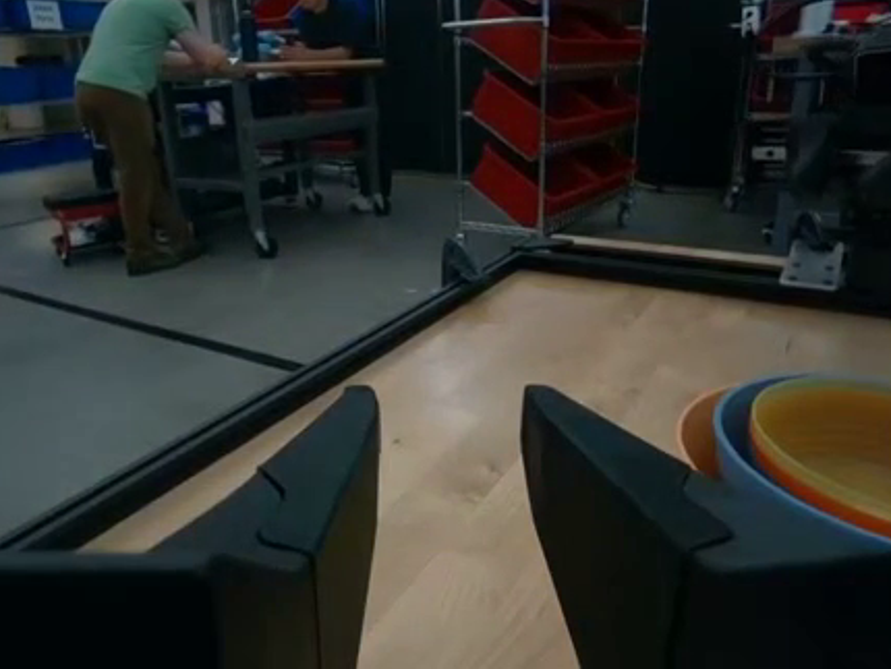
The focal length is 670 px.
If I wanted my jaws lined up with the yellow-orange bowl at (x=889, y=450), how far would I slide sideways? right by 24.3 centimeters
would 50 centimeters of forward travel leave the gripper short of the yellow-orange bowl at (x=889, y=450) no
